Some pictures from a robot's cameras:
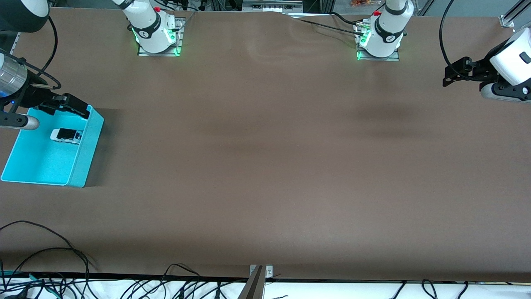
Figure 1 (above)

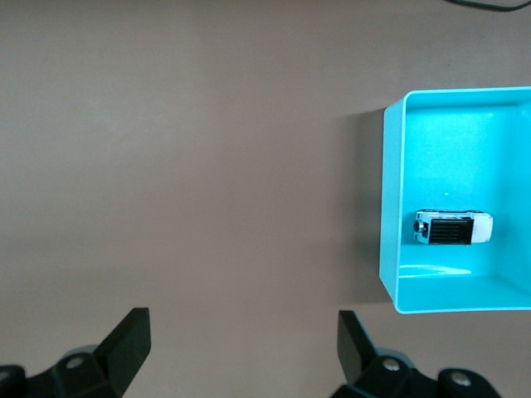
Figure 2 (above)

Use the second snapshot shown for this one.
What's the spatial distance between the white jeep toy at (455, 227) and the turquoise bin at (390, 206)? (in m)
Approximately 0.107 m.
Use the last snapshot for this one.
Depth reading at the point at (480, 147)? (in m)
Approximately 0.474 m.
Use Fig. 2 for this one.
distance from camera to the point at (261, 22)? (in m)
Approximately 0.446 m.
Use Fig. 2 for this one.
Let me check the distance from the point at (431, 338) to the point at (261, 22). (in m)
Approximately 0.562 m.
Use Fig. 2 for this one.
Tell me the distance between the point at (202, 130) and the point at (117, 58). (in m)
Approximately 0.157 m.
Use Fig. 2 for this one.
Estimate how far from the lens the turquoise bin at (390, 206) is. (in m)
Approximately 0.444 m.
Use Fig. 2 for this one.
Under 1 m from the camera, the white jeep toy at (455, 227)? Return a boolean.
True
